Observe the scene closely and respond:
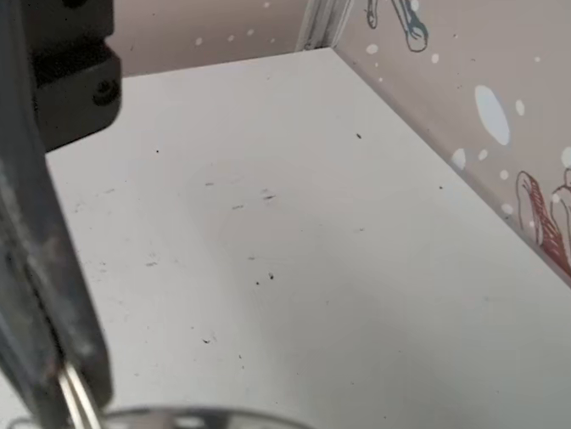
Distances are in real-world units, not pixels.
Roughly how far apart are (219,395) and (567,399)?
0.27 meters

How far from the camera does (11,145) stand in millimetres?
72

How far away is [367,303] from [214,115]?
0.890 ft

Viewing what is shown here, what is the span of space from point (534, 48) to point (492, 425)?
354 mm

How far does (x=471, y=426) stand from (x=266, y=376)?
15.1 cm

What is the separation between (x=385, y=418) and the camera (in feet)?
1.62

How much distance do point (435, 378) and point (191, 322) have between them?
195 mm

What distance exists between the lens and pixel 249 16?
0.84 meters

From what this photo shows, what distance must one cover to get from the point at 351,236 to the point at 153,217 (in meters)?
0.19

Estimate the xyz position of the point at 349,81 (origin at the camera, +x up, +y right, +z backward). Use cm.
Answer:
(16.1, 7.0, -80.9)

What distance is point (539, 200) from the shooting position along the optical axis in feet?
2.31

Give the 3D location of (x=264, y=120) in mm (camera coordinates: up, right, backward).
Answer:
(105, -31, -713)

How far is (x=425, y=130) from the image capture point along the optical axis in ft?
2.65

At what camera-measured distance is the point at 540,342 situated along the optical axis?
0.59 m

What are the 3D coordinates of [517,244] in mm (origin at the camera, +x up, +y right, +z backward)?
(-25, 205, -669)

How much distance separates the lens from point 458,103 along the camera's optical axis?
0.76m

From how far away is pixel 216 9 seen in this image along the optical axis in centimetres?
80.5

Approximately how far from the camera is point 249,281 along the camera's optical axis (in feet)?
1.79
